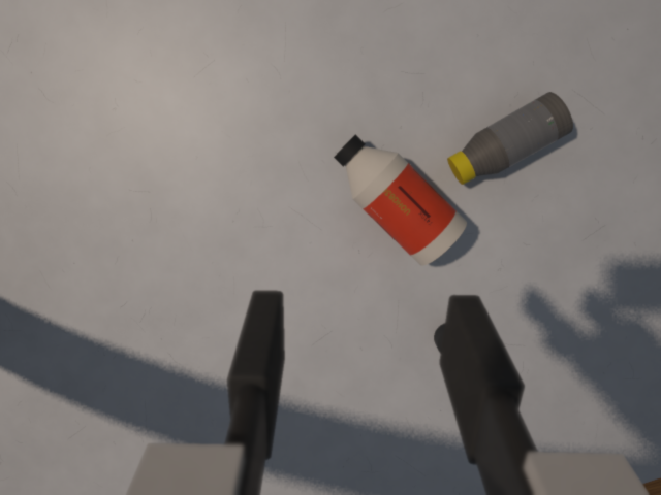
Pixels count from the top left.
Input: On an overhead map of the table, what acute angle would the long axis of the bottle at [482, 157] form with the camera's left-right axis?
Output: about 30°
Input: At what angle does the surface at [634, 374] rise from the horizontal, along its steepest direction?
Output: about 0°
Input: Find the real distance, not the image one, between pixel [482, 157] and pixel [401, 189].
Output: about 84 mm
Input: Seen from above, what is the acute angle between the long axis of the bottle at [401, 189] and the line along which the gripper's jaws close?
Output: about 43°
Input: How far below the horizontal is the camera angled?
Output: about 80°
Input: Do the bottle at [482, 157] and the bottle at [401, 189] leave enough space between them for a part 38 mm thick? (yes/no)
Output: no
